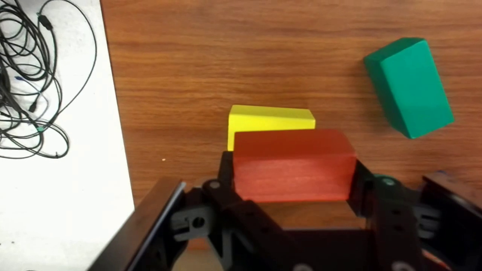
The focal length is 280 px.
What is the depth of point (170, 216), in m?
0.100
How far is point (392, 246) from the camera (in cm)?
7.7
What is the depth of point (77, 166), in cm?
113.3
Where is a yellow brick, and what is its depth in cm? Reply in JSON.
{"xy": [269, 117], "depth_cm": 19.0}
